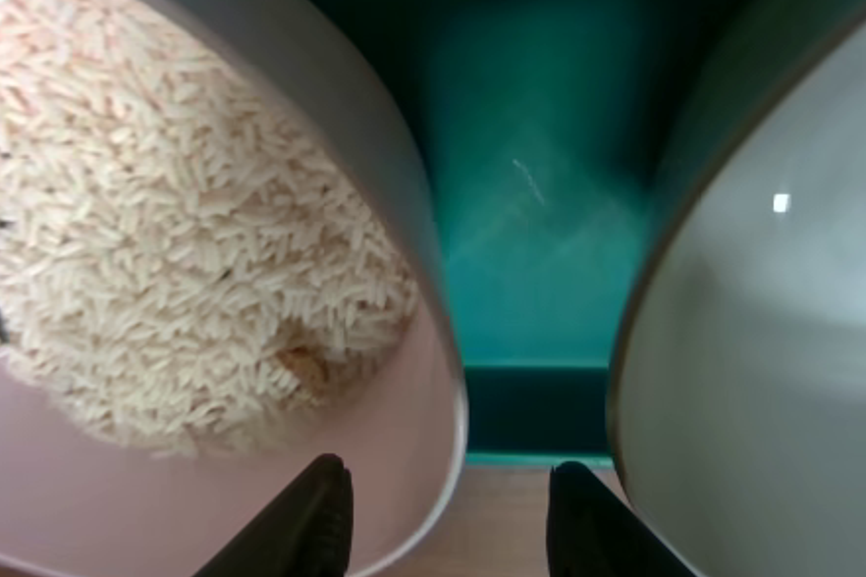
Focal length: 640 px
To be in line with the rice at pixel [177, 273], the fingertips should slide five centimetres left.
Counting only the direction the gripper points, the rice is ahead of the jaw tips by three centimetres.
The up/down offset of the rice from the tool axis, in the tool frame, is two centimetres up.
